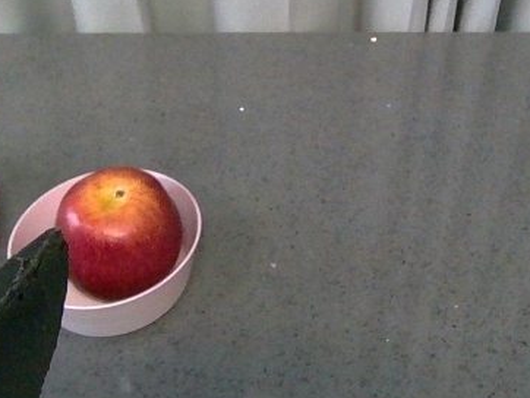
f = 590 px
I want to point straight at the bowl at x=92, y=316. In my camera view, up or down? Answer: down
